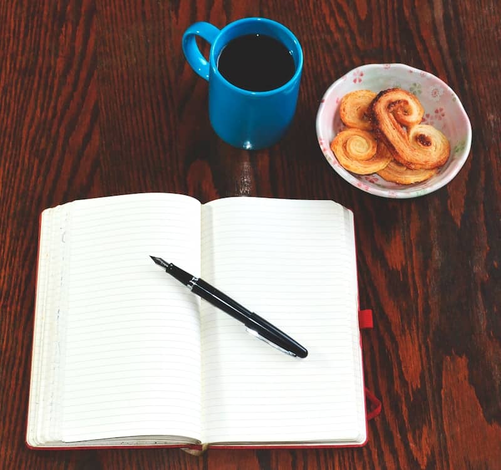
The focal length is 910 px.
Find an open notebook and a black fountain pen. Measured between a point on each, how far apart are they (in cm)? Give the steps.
Open notebook: at (181, 339), depth ≈ 77.1 cm
Black fountain pen: at (235, 310), depth ≈ 77.1 cm
Offset in the image plane ≈ 5.2 cm
Depth offset = 77.1 − 77.1 = 0.0 cm
Total distance = √(offset in the image plane² + depth offset²) = √(5.2² + 0.0²) = 5.2 cm
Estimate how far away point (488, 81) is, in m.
0.896
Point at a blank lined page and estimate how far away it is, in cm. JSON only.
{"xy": [130, 319], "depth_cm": 77.2}
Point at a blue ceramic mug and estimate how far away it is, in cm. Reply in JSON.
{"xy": [239, 102], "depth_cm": 76.4}
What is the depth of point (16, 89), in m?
0.871
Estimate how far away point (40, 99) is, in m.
0.869
